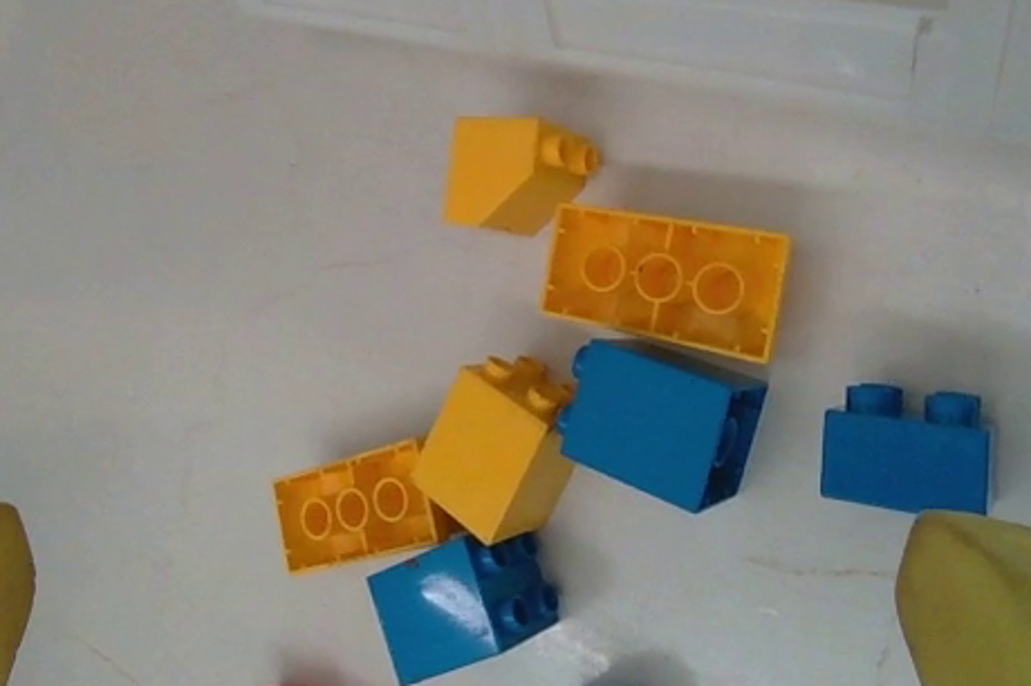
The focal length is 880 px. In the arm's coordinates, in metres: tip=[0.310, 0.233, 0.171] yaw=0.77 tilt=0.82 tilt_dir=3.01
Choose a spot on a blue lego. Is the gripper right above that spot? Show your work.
Blue lego: at (884, 458)
Spot straight below the gripper: (808, 444)
Offset right in the image ≈ 0.023 m
Offset up in the image ≈ 0.000 m
Image right, in the arm's axes = (cos(yaw), sin(yaw)) = (cos(0.77), sin(0.77)) = (0.718, 0.696)
Image up, in the arm's axes = (-sin(yaw), cos(yaw)) = (-0.696, 0.718)
Move = offset right × image right + offset up × image up = 0.023 × (0.718, 0.696) + 0.000 × (-0.696, 0.718) = (0.017, 0.016) m
New position = tip + move = (0.310, 0.233) + (0.017, 0.016) = (0.327, 0.249) m
Length of the move = √(0.017² + 0.016²) = 0.023 m
Lined up (within 0.02 m)? 0.023 ≥ 0.02, so no
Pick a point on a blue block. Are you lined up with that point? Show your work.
Blue block: at (460, 604)
Spot straight below the gripper: (808, 444)
Offset right in the image ≈ -0.086 m
Offset up in the image ≈ -0.046 m
Image right, in the arm's axes = (cos(yaw), sin(yaw)) = (cos(0.77), sin(0.77)) = (0.718, 0.696)
Image up, in the arm's axes = (-sin(yaw), cos(yaw)) = (-0.696, 0.718)
Move = offset right × image right + offset up × image up = -0.086 × (0.718, 0.696) + (-0.046) × (-0.696, 0.718) = (-0.030, -0.093) m
New position = tip + move = (0.310, 0.233) + (-0.030, -0.093) = (0.280, 0.140) m
Length of the move = √((-0.030)² + (-0.093)²) = 0.098 m
Lined up (within 0.02 m)? 0.098 ≥ 0.02, so no
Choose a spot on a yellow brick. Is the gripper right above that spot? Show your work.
Yellow brick: at (494, 469)
Spot straight below the gripper: (808, 444)
Offset right in the image ≈ -0.076 m
Offset up in the image ≈ -0.009 m
Image right, in the arm's axes = (cos(yaw), sin(yaw)) = (cos(0.77), sin(0.77)) = (0.718, 0.696)
Image up, in the arm's axes = (-sin(yaw), cos(yaw)) = (-0.696, 0.718)
Move = offset right × image right + offset up × image up = -0.076 × (0.718, 0.696) + (-0.009) × (-0.696, 0.718) = (-0.048, -0.059) m
New position = tip + move = (0.310, 0.233) + (-0.048, -0.059) = (0.262, 0.174) m
Length of the move = √((-0.048)² + (-0.059)²) = 0.076 m
Lined up (within 0.02 m)? 0.076 ≥ 0.02, so no
